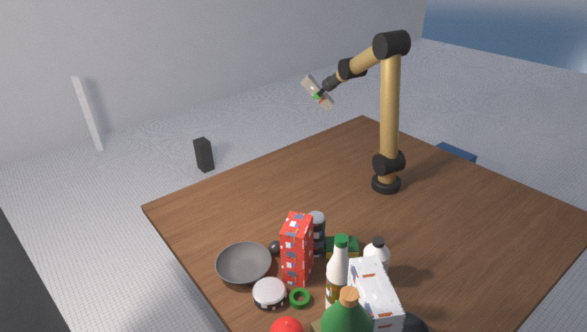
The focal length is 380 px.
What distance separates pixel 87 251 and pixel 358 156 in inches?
59.73

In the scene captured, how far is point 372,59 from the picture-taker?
1.211m

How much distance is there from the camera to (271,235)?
3.800ft

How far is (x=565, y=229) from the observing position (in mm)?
1146

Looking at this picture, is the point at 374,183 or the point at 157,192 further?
the point at 157,192

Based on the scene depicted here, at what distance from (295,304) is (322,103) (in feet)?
3.066

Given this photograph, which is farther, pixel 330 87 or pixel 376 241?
pixel 330 87

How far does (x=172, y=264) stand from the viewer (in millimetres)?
1914

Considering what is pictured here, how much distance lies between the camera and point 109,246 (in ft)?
6.674

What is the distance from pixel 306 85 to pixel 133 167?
5.455ft

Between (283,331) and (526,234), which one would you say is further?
(526,234)

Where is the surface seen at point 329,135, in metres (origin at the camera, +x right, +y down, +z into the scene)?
(0.159, -0.138, 1.694)

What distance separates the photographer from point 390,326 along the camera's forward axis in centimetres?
67.1

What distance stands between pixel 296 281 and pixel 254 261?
14.6 centimetres

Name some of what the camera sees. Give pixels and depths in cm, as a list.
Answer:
- box (313, 90): 160.8 cm
- bowl (243, 263): 106.1 cm
- ball (274, 247): 106.3 cm

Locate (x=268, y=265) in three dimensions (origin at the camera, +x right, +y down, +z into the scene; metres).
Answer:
(-0.066, 0.267, 1.019)

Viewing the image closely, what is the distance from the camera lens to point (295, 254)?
93.3cm

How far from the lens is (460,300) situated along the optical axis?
0.943 metres
